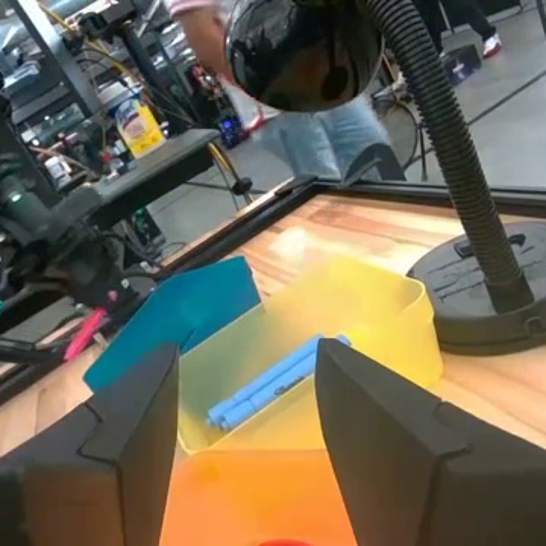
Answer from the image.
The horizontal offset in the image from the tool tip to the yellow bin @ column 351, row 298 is 11.5 cm right.
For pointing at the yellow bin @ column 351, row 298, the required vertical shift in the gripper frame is down.
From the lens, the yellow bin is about 42.0 cm away.
